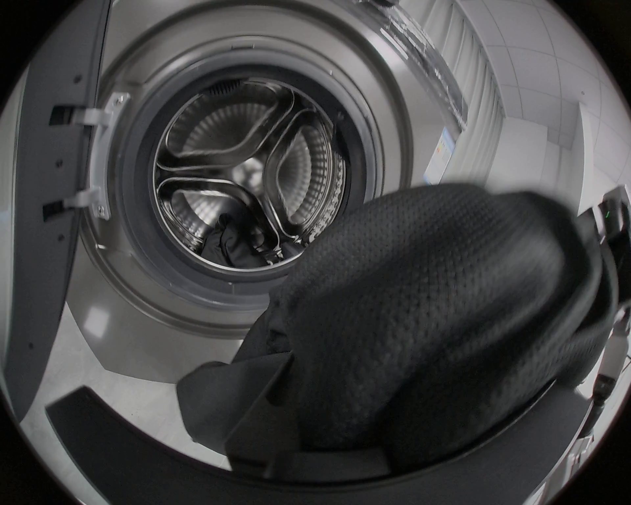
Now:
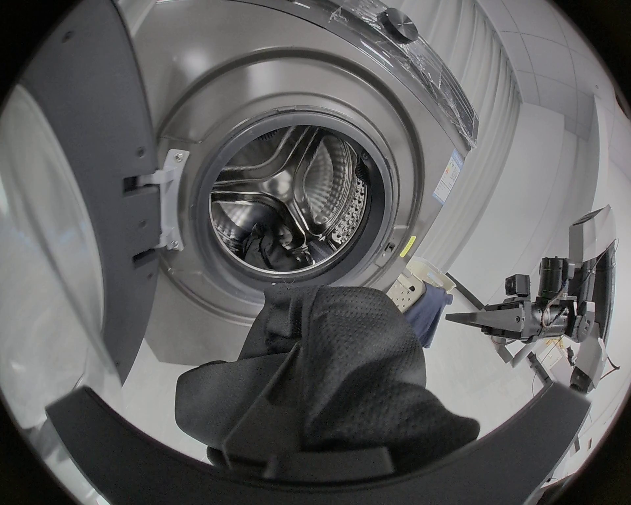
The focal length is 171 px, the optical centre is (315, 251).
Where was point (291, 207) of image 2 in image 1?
[263, 203]
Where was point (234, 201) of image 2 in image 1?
[198, 191]
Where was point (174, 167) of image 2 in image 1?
[112, 111]
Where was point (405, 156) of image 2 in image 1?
[390, 122]
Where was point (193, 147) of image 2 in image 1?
[135, 90]
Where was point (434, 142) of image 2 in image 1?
[423, 112]
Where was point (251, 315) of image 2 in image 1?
[196, 320]
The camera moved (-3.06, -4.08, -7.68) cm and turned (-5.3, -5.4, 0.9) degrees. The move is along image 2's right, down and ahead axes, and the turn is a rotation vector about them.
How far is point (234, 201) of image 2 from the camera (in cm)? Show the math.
Match in image 1: (198, 191)
Lens distortion: too large to triangulate
Depth by eye ≈ 46.3 cm
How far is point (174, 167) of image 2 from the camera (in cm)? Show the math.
Match in image 1: (112, 111)
Lens distortion: too large to triangulate
Depth by eye ≈ 14.6 cm
